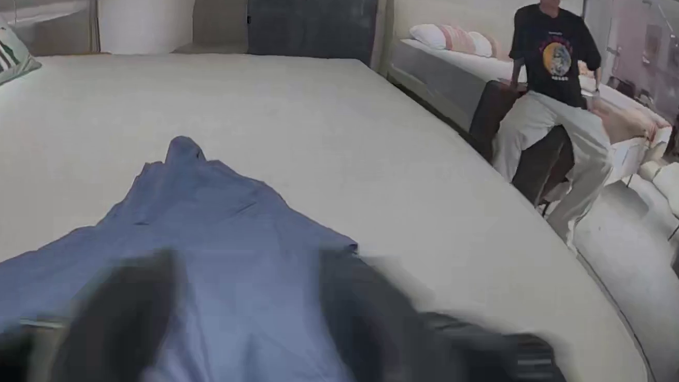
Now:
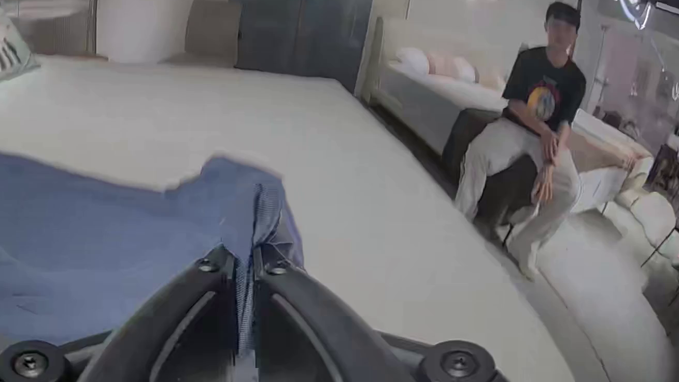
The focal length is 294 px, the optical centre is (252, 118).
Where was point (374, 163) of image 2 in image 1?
[421, 142]
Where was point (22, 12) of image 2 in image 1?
[19, 19]
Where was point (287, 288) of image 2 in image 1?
on the gripper
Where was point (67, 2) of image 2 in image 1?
[66, 4]
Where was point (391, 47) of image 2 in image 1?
[404, 25]
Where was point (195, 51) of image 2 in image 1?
[203, 40]
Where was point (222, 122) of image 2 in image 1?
[245, 108]
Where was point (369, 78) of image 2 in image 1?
[385, 57]
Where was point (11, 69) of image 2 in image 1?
[9, 71]
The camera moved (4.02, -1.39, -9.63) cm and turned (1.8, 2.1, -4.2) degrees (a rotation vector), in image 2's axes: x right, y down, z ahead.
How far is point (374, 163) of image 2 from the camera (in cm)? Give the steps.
Match in image 1: (421, 142)
Lens distortion: too large to triangulate
Estimated depth ≈ 68.2 cm
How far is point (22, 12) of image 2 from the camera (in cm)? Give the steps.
Match in image 1: (19, 19)
Lens distortion: too large to triangulate
Estimated depth ≈ 153.0 cm
